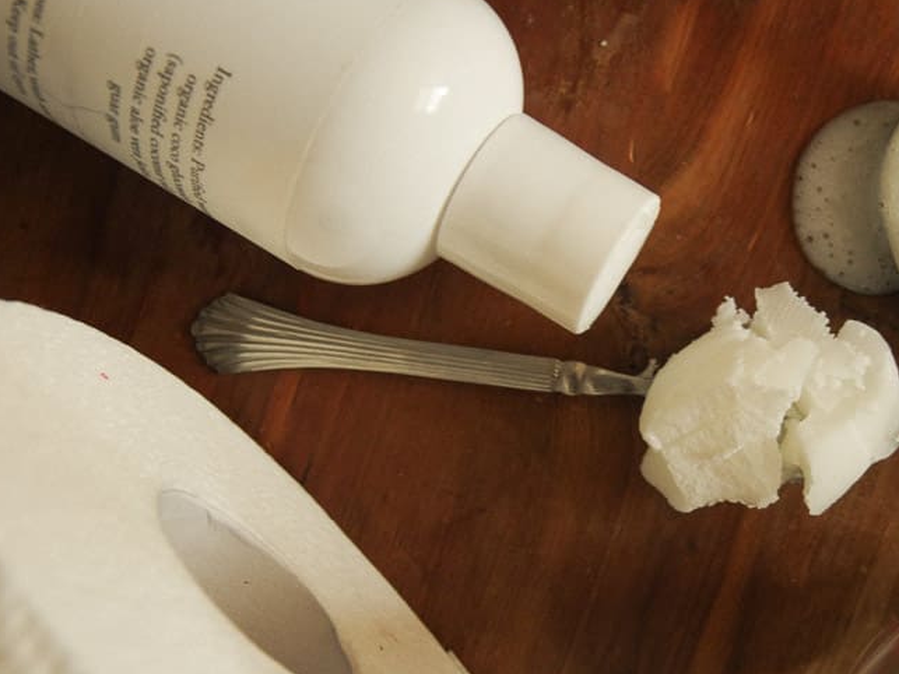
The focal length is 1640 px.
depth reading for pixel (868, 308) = 31.2 cm
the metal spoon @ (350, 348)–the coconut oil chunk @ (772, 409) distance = 8.2 cm
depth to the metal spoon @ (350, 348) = 30.9 cm
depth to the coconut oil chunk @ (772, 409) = 29.0 cm
